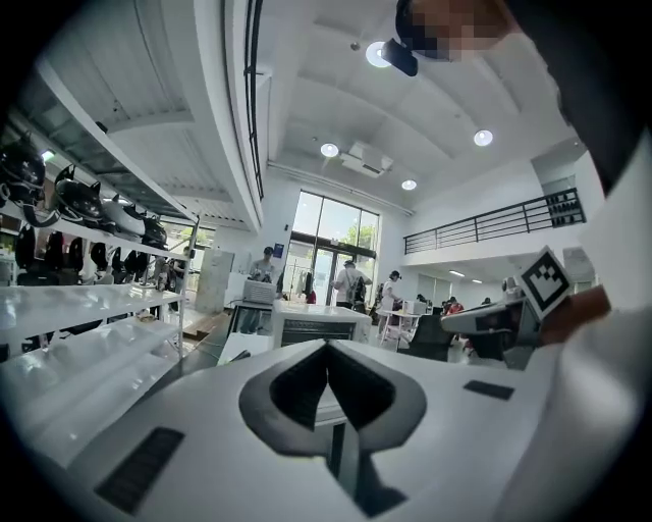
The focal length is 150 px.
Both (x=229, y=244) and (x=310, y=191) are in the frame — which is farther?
(x=310, y=191)

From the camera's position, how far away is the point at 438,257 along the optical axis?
4584mm

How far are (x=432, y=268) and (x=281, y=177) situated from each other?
6.882 metres

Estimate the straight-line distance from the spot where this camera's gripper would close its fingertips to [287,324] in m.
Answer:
0.496

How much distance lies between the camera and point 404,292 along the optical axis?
5900 mm

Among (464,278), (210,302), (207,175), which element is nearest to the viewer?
(207,175)

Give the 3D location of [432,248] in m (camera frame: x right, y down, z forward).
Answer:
(3.923, -0.526, 4.915)

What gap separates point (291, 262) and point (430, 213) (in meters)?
5.661

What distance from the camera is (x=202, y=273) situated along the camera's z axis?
12.276 feet

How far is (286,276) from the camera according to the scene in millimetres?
4998

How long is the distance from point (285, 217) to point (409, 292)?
572.6 centimetres

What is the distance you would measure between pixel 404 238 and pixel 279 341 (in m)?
6.951

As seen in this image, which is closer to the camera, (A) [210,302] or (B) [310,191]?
(A) [210,302]

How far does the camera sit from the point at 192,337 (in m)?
2.047

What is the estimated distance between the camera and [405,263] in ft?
19.258

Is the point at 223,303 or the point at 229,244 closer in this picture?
the point at 223,303

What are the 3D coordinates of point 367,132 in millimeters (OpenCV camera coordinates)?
(1336, -4128, 3881)

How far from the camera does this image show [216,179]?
2.382m

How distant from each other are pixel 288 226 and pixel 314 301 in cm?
266.8

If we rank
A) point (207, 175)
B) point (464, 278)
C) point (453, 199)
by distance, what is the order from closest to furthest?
point (207, 175) → point (453, 199) → point (464, 278)

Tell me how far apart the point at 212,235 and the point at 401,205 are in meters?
7.603

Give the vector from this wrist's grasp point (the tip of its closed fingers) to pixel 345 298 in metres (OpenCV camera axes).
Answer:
(0.353, 0.561, 2.477)

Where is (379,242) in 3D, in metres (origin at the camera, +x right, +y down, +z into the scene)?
(2.224, -0.837, 6.014)

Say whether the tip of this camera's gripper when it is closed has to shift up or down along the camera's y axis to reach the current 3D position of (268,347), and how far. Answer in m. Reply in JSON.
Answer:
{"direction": "down", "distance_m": 0.408}

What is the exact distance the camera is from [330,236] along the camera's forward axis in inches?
224.98

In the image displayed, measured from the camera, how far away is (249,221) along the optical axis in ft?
12.288

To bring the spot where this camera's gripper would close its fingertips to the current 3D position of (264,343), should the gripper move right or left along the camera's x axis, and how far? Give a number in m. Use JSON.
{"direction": "left", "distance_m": 0.363}
